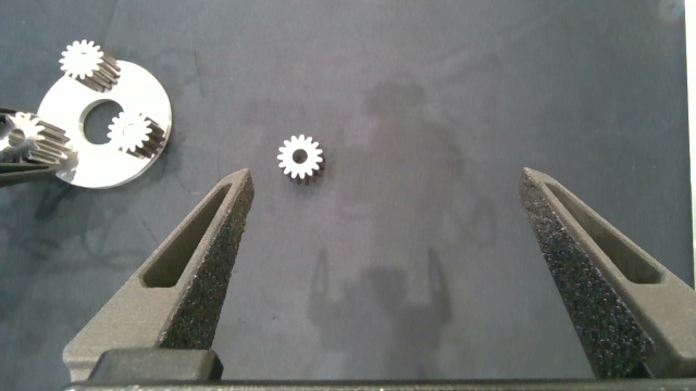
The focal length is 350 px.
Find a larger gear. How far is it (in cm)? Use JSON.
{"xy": [33, 140], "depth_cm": 31.7}
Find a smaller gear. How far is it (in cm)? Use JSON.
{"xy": [302, 163], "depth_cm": 32.4}
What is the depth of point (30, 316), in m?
0.334
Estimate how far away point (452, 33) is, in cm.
37.0
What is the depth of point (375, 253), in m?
0.334
